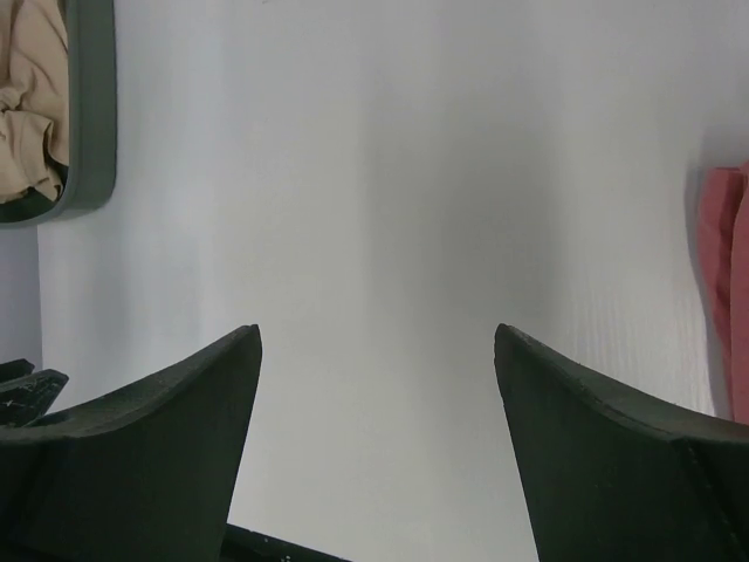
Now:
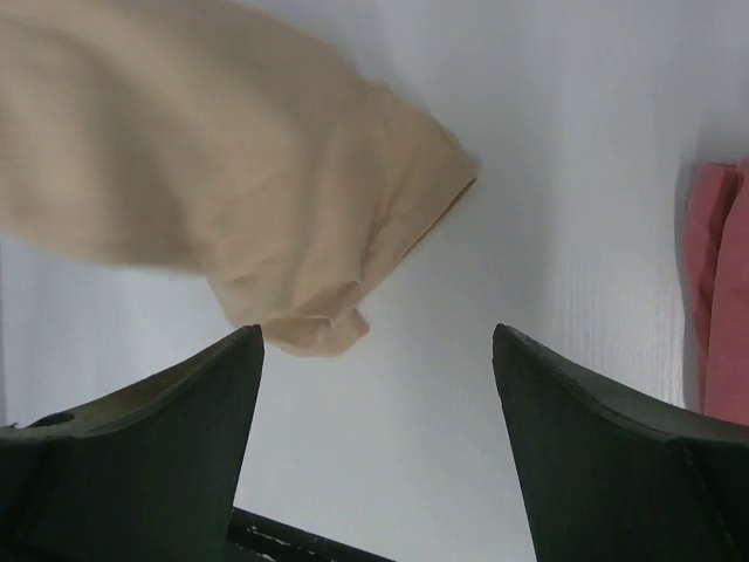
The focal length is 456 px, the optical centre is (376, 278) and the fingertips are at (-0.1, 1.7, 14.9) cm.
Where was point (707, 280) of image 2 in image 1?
[723, 281]
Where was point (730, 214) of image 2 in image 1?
[738, 215]
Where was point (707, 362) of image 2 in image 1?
[731, 362]
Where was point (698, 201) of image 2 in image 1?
[706, 205]
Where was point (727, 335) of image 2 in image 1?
[746, 334]
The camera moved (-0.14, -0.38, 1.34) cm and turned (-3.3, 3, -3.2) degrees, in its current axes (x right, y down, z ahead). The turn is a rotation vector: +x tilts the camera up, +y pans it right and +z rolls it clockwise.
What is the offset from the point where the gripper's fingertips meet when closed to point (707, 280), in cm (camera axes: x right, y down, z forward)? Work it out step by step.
In image 1: (723, 281)
Lens distortion: small
With the camera's turn undone = (723, 281) rotated by (3.3, -3, 3.2) degrees = (687, 273)
Disparity in x = 687 - 707 = -20 px
Pixels from centre = 687 - 376 = 311 px
Depth = (focal length · move right - pixels from centre · move ahead) / disparity = (456 · (-0.14) - 311 · 1.34) / (-20) = (-63.84 - 416.74) / (-20) = -480.58 / (-20) = 24.0 cm
Right of the camera ≈ 17.9 cm
Down from the camera ≈ 0.2 cm
Offset = (right, down, depth) - fingertips = (17.9, 0.2, 24.0) - (-0.1, 1.7, 14.9) = (18.0, -1.5, 9.1) cm
Between the fingers? no
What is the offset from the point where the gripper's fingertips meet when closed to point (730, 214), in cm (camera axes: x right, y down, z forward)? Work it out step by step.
In image 1: (738, 215)
Lens distortion: small
With the camera's turn undone = (738, 215) rotated by (3.3, -3, 3.2) degrees = (707, 210)
Disparity in x = 707 - 730 = -23 px
Pixels from centre = 707 - 376 = 331 px
Depth = (focal length · move right - pixels from centre · move ahead) / disparity = (456 · (-0.14) - 331 · 1.34) / (-23) = (-63.84 - 443.54) / (-23) = -507.38 / (-23) = 22.1 cm
Right of the camera ≈ 17.6 cm
Down from the camera ≈ -3.1 cm
Offset = (right, down, depth) - fingertips = (17.6, -3.1, 22.1) - (-0.1, 1.7, 14.9) = (17.7, -4.8, 7.2) cm
Between the fingers? no
